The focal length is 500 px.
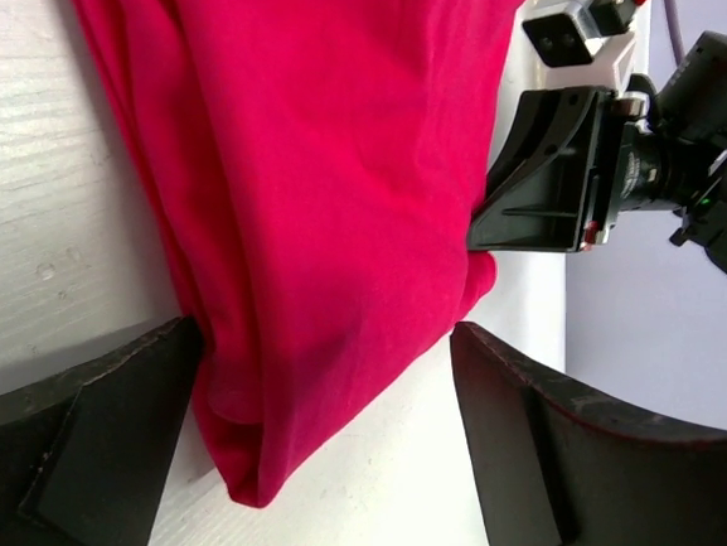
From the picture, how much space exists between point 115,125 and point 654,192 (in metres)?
0.341

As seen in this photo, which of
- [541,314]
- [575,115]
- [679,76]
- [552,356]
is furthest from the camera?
[552,356]

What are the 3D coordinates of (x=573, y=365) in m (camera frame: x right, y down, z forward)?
(0.351, 0.154, 0.842)

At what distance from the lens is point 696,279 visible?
70.6cm

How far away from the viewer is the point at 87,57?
0.387 feet

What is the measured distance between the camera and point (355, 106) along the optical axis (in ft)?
0.555

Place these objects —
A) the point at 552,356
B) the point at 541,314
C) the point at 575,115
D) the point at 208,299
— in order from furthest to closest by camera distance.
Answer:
the point at 552,356, the point at 541,314, the point at 575,115, the point at 208,299

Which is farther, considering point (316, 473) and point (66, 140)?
point (316, 473)

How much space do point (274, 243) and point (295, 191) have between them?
0.018 m

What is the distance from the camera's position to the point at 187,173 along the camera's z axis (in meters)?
0.129

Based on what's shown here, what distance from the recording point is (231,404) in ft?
0.470

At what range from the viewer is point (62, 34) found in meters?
0.113

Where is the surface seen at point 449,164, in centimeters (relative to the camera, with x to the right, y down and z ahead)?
(3.9, -5.0, 22.9)

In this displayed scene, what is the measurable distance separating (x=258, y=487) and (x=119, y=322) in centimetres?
6.5

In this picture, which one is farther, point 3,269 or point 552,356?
point 552,356

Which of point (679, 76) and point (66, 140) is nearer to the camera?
point (66, 140)

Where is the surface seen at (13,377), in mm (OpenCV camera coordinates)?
(-80, 24, 108)

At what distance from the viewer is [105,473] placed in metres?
0.094

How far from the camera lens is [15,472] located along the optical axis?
0.067 m

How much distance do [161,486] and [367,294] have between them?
85mm

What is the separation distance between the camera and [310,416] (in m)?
0.154

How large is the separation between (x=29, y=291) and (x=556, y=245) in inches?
11.49

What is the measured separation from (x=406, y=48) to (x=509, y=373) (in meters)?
0.127
